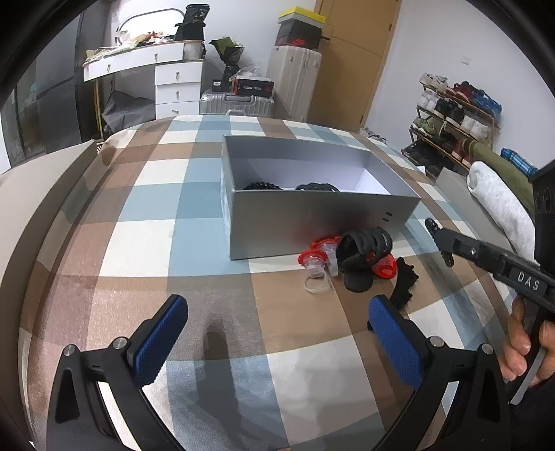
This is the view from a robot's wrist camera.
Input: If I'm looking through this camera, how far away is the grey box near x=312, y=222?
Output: 15.9 centimetres
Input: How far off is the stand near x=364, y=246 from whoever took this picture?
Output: 14.3 centimetres
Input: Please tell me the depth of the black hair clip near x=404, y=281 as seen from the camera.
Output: 16.6 centimetres
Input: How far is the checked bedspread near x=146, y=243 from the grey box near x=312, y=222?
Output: 13.9 centimetres
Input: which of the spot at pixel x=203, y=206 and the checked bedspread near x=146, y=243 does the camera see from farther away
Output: the spot at pixel x=203, y=206
